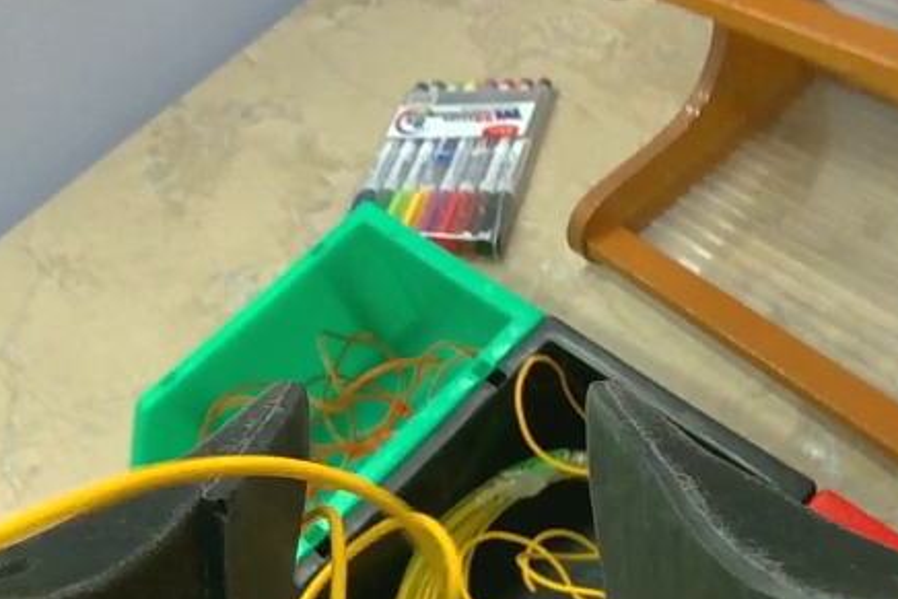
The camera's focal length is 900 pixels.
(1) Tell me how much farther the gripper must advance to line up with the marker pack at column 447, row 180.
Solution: 0.306 meters
